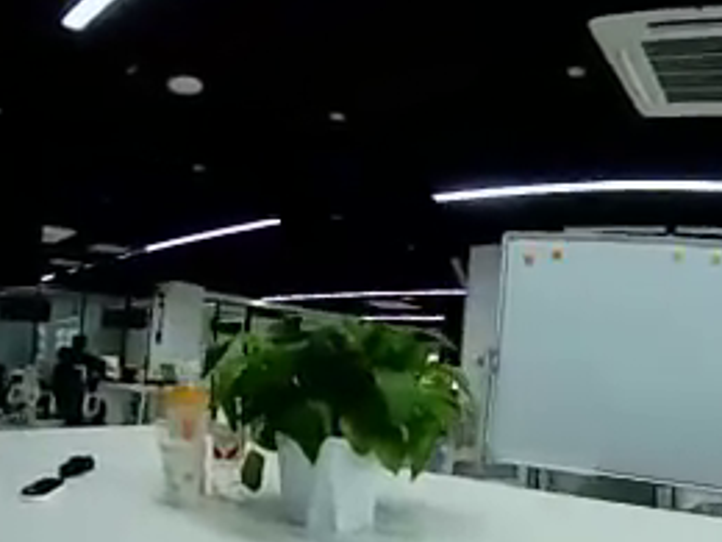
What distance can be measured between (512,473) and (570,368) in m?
0.311

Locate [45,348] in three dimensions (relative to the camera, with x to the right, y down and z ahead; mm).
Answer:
(-3073, 554, 5099)

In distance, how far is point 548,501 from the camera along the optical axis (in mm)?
1010

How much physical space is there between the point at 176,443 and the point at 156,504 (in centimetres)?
10.6

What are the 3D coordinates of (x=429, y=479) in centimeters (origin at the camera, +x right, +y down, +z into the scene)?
(14.9, 46.0, 123.5)

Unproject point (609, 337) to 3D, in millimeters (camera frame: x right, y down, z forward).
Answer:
(592, 141, 1311)

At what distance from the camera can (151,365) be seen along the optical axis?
5.211 m

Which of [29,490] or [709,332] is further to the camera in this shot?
[709,332]

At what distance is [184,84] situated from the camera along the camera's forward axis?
3.452 meters

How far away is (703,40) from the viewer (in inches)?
80.15

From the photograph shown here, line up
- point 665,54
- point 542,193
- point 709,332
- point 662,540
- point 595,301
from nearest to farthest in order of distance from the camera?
point 662,540, point 709,332, point 595,301, point 665,54, point 542,193

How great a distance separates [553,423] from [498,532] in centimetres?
64.2

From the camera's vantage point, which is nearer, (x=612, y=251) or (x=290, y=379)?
(x=290, y=379)

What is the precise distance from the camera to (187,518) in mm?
754

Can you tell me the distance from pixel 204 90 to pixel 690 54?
2714 mm

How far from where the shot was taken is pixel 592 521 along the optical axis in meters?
0.858

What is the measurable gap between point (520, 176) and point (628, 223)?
113.3 cm

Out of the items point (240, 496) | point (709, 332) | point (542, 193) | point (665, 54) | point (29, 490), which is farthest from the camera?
point (542, 193)

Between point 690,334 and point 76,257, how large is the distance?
5.575 meters

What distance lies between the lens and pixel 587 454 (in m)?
1.285

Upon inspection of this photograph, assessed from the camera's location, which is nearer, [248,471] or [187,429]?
[248,471]

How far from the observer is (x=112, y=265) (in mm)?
5572

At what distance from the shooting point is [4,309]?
501.9 cm
